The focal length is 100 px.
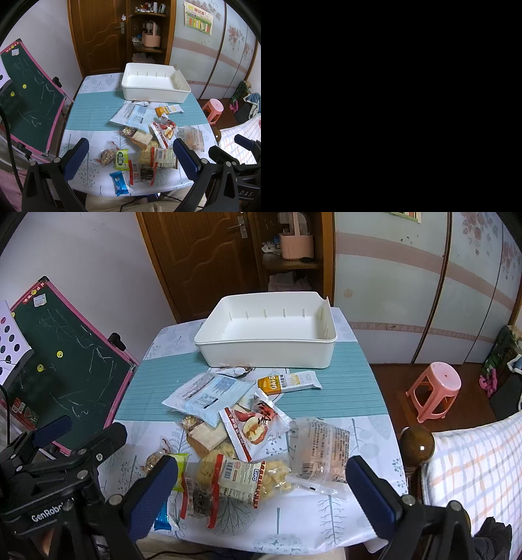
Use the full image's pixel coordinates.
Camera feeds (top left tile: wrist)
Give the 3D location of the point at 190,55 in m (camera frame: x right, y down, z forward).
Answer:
(0.680, -0.619, 0.841)

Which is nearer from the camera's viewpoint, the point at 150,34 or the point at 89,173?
the point at 89,173

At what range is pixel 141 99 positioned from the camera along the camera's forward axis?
1.461ft

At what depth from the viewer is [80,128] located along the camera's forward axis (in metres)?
0.37

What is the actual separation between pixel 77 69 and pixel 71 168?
5.871 feet

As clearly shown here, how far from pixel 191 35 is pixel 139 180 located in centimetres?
122.0

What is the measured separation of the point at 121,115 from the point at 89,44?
1.50 metres

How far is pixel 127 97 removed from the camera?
0.44 m

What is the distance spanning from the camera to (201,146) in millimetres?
257

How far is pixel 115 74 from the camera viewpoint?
2.047 feet

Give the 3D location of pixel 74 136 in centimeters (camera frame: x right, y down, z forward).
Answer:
(-21.9, 10.5, 34.4)

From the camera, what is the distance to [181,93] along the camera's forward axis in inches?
15.21

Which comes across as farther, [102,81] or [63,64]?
[63,64]

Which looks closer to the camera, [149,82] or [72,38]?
[149,82]

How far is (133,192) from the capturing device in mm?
219

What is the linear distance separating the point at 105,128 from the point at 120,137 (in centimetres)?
7.0

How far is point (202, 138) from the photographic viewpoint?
28.1cm

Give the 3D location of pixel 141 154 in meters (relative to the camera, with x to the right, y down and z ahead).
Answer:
(0.036, 0.131, 0.278)

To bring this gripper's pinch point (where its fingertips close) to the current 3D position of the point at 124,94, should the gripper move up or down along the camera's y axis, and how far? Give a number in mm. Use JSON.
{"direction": "up", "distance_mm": 104}

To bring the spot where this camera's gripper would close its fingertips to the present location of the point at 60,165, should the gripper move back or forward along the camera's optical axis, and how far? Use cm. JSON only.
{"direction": "back", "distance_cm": 7.4}

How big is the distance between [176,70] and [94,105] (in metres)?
0.51

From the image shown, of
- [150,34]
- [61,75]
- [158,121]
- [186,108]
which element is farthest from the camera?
[61,75]

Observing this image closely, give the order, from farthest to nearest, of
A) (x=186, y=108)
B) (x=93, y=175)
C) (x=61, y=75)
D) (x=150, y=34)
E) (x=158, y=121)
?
(x=61, y=75) > (x=150, y=34) > (x=186, y=108) > (x=158, y=121) > (x=93, y=175)

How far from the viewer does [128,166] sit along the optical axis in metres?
0.27

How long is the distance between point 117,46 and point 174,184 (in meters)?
1.66

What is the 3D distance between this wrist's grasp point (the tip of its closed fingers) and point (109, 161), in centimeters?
19.6

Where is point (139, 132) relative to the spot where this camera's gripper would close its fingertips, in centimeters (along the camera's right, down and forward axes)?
(3.2, 3.5, 18.7)
